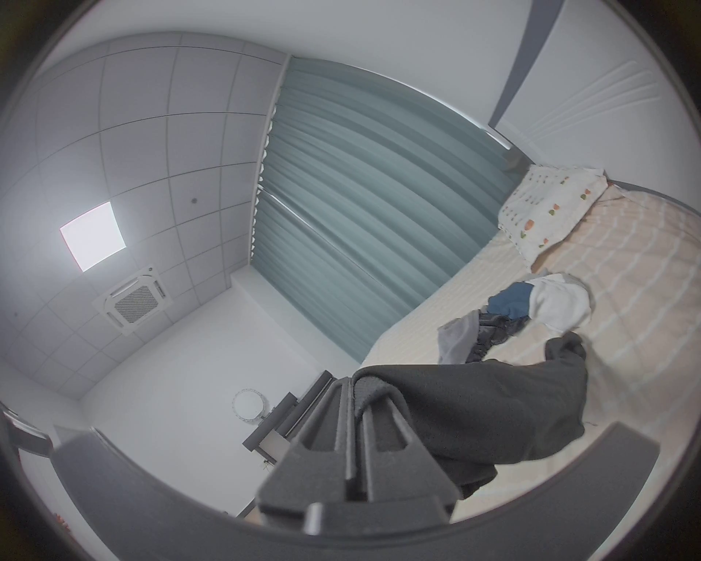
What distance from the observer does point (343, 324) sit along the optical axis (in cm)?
279.8

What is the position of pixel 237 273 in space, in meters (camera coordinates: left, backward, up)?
(2.072, -3.191, 0.134)

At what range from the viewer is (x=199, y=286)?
2602 mm

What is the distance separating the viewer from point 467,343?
1.640ft

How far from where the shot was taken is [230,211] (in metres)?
2.240

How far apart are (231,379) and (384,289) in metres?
2.696

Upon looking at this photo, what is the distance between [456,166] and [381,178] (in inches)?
24.75

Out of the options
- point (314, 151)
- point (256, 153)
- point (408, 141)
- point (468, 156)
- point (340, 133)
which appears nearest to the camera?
point (468, 156)

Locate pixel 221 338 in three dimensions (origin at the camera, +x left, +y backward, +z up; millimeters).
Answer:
(2184, -2766, -974)

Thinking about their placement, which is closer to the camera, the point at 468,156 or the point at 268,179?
the point at 468,156

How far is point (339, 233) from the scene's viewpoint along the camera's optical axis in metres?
2.028

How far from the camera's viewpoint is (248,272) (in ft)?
10.816

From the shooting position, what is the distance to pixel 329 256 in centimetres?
227.5

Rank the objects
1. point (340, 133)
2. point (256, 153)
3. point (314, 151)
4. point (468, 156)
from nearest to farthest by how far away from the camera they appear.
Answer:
1. point (468, 156)
2. point (340, 133)
3. point (314, 151)
4. point (256, 153)

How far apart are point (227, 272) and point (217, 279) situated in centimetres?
22.3

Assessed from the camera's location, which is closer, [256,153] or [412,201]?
[412,201]

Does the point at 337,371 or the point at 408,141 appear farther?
the point at 337,371

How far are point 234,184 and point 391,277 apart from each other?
7.300 feet

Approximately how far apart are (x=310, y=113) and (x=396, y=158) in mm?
1010

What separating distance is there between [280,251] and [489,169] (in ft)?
8.819

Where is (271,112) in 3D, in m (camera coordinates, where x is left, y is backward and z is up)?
(0.893, -1.609, 1.914)

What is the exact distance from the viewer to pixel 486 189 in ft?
3.756

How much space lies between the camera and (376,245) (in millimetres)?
1873
